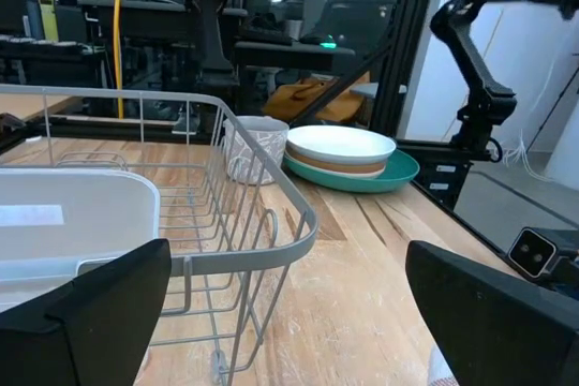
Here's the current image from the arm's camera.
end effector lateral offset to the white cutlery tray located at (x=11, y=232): 12 cm to the left
